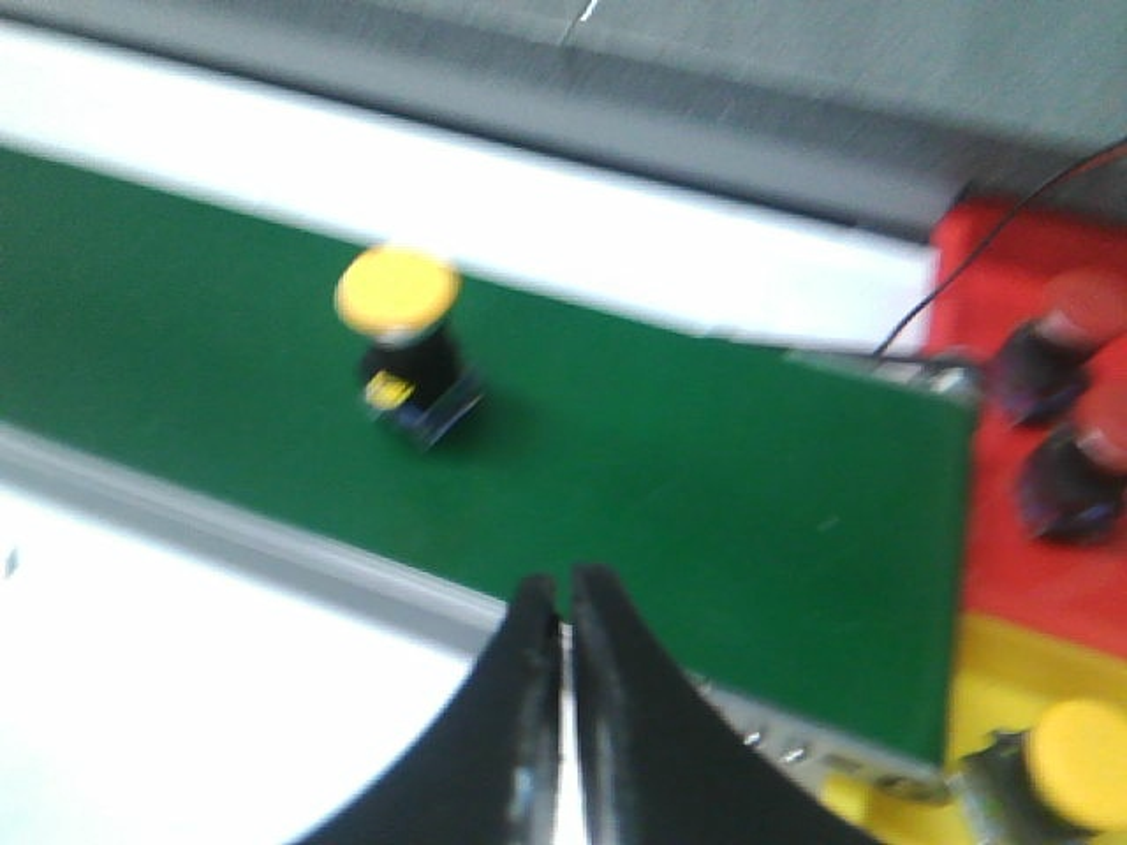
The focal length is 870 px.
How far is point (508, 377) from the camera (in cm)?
34.9
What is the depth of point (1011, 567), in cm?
37.4
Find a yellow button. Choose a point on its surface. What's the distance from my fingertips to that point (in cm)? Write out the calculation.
Where the fingertips would meet: at (580, 640), depth ≈ 11.7 cm
Yellow button: at (393, 291), depth ≈ 28.0 cm
Forward = object depth − fingertip depth = 28.0 − 11.7 = 16.3 cm
Right of the fingertips ≈ -5.6 cm
Down from the fingertips ≈ -6.8 cm
Straight-line distance = √(forward² + right² + down²) = √(16.3² + (-5.6)² + (-6.8)²) = 18.5 cm
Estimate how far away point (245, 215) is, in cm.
40.3
